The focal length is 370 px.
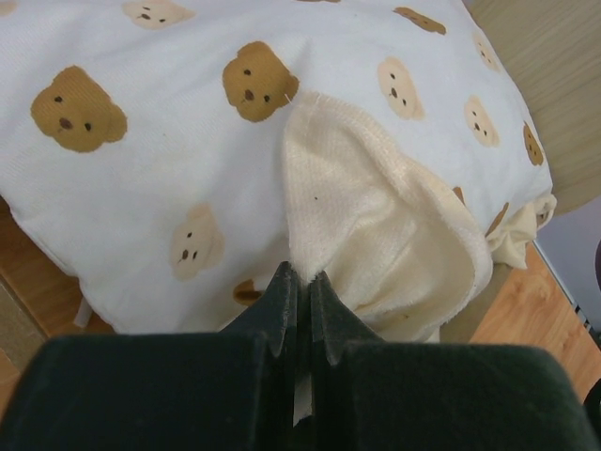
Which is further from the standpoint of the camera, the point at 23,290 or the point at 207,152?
the point at 23,290

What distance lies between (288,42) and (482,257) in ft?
0.45

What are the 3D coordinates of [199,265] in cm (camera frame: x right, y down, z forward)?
(-4.9, 1.7, 16.8)

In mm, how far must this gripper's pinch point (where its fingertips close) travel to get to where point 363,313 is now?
31

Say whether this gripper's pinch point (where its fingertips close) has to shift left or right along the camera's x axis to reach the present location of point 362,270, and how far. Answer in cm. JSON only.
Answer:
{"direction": "right", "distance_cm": 2.4}

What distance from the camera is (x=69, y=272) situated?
0.17 metres

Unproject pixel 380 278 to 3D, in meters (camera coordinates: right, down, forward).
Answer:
(0.031, 0.021, 0.154)

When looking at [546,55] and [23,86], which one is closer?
[23,86]

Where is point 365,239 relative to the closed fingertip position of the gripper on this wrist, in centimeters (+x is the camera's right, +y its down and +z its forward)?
(2.6, -1.4, 0.4)

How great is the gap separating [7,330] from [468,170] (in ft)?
0.81

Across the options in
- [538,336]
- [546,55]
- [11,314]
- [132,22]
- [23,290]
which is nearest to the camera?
[11,314]

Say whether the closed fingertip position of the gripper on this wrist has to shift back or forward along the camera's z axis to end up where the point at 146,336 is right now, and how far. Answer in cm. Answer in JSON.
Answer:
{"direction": "back", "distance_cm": 11.5}

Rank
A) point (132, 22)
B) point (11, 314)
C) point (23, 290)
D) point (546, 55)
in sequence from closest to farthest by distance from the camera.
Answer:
point (11, 314) < point (132, 22) < point (23, 290) < point (546, 55)

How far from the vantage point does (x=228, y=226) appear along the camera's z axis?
0.17m

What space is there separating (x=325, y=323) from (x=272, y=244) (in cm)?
8.2

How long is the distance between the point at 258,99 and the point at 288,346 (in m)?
0.13

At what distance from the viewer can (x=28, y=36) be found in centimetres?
15.4

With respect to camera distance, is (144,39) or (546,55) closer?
(144,39)

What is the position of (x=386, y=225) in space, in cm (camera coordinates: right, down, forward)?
(3.4, -0.2, 15.7)

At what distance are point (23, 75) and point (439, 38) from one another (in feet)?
0.79

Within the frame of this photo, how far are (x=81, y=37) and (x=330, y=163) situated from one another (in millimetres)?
121

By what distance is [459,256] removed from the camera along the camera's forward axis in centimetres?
15.9

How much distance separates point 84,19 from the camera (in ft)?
0.53

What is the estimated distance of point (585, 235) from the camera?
2.113 feet

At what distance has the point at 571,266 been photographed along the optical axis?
26.82 inches

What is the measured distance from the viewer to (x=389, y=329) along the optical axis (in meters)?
0.16

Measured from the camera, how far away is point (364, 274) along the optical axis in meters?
0.15
